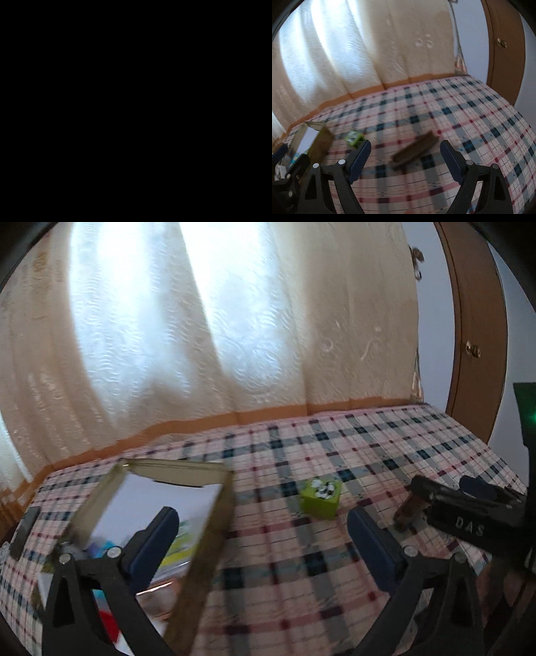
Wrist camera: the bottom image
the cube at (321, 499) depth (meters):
0.21
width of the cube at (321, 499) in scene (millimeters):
44
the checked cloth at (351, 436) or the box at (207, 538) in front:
box
